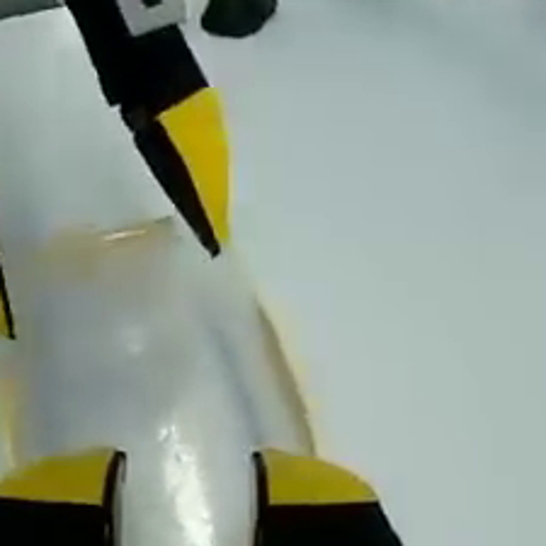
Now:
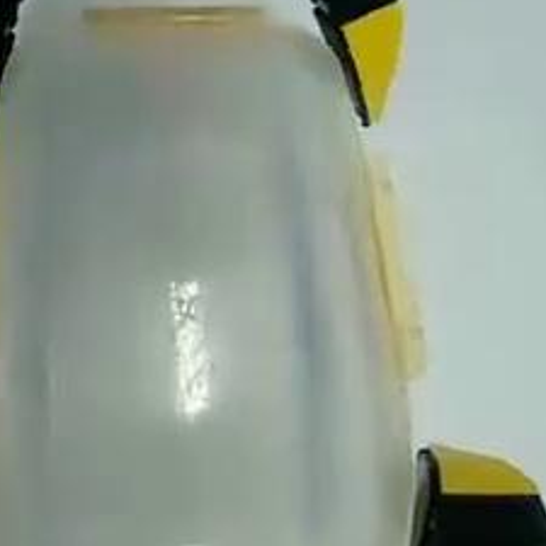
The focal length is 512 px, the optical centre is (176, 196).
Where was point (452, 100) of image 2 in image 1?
[346, 231]
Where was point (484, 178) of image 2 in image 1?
[382, 288]
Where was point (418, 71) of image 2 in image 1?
[314, 214]
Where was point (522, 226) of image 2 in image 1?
[423, 318]
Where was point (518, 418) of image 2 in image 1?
[448, 467]
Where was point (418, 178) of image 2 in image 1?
[325, 304]
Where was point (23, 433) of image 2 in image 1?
out of view
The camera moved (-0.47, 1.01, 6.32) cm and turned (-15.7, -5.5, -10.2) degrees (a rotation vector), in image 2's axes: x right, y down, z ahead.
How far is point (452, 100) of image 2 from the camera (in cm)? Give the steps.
In image 1: (346, 231)
Lens distortion: too large to triangulate
Depth ~ 24.4 cm
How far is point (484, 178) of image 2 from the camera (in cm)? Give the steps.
In image 1: (382, 288)
Lens distortion: too large to triangulate
Depth ~ 22.1 cm
